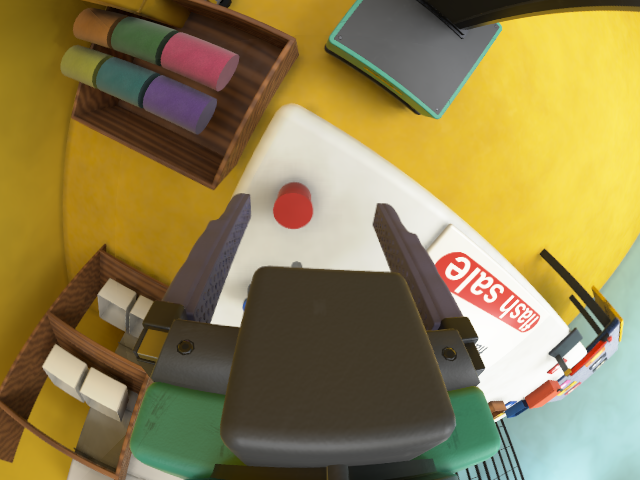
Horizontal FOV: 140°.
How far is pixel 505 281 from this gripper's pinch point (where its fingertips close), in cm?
33.1

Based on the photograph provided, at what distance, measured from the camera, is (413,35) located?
52.8cm

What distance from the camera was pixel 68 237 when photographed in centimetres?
105.2

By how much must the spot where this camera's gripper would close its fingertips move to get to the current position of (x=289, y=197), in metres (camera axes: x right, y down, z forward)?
(-0.021, -0.015, 0.044)

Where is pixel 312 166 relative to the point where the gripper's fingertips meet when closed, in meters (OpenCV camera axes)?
(-0.003, -0.047, 0.065)

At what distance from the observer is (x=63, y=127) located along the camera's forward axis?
0.706m

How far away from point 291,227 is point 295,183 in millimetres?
41

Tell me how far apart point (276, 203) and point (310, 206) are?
0.094 ft

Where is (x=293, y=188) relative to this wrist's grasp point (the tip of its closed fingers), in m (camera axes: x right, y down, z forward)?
(-0.019, -0.025, 0.058)

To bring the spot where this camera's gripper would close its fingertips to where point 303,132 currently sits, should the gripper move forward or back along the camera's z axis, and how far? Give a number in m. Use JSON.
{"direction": "forward", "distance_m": 0.048}

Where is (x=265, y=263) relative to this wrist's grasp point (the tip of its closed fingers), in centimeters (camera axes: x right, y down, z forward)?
(-5.7, 4.6, 12.0)

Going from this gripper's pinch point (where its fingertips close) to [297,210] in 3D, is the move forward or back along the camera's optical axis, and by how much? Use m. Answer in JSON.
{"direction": "forward", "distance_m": 0.051}

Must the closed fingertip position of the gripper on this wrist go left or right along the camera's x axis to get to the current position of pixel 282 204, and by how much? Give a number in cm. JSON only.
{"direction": "left", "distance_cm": 2.7}

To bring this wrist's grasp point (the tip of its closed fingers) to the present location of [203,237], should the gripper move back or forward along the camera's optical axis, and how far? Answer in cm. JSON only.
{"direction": "back", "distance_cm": 5.5}

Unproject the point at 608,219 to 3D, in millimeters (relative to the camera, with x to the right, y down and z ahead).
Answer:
(2347, -167, 1175)

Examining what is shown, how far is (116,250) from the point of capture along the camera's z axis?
3.675 ft

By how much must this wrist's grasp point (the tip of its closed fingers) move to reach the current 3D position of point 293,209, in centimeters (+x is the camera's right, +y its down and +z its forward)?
(-1.8, -0.6, 5.0)

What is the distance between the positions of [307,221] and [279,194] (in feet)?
0.123

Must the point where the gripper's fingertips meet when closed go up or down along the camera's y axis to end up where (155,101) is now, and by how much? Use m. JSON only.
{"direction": "up", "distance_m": 0.335}

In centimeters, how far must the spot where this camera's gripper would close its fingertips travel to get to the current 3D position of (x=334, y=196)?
8.7
